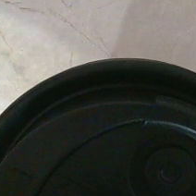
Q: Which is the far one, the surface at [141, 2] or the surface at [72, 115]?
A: The surface at [141, 2], it's more distant.
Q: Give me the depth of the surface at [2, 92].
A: It's roughly 0.205 m from the lens.
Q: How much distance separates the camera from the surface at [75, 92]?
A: Somewhere near 0.093 m.
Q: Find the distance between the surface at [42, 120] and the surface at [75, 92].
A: Roughly 0.011 m.
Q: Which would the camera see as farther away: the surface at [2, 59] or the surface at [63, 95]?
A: I'd go with the surface at [2, 59].
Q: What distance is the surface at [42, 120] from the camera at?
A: 0.088 m.
